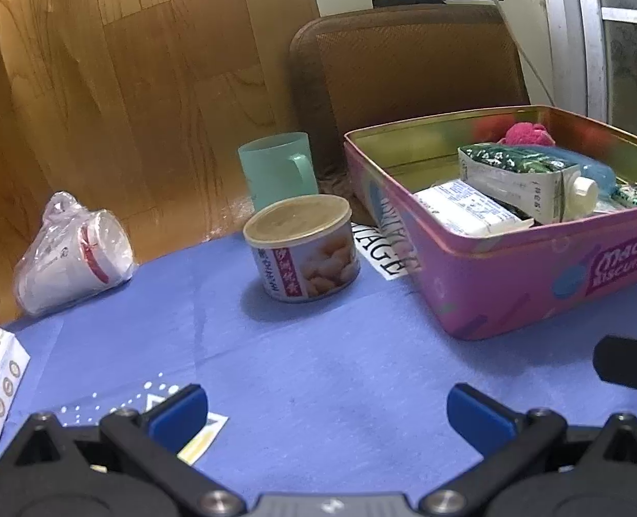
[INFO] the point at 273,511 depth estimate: 5.2 centimeters
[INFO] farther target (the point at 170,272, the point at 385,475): the point at 170,272
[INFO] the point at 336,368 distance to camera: 21.4 centimeters
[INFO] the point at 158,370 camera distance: 24.5 centimeters
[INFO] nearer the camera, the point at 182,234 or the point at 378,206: the point at 378,206
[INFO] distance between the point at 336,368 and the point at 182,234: 31.4 centimeters
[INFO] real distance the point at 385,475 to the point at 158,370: 17.4 centimeters
